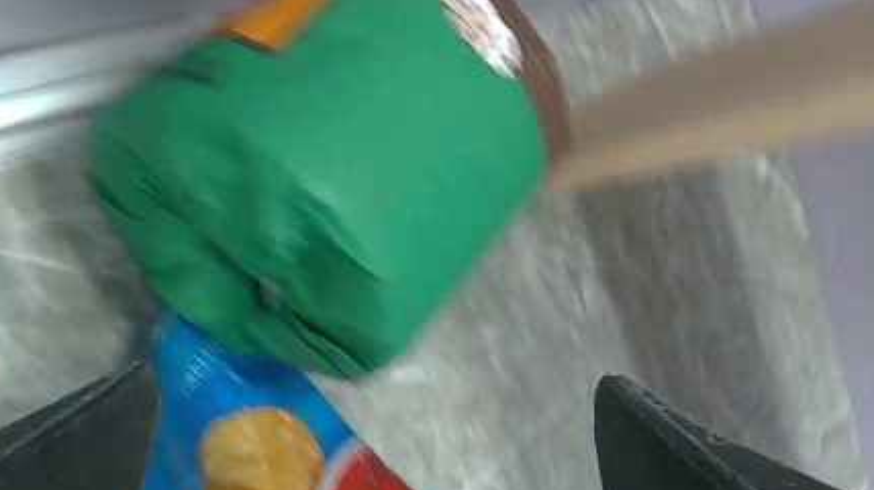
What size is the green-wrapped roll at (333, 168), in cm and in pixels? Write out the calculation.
Actual span: about 14.1 cm
Edges: (166, 299), (525, 19)
Span in pixels = sqrt((525 - 166)^2 + (299 - 19)^2) = 455 px
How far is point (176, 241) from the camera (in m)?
0.228
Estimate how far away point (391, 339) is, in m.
0.224
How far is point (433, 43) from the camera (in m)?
0.227
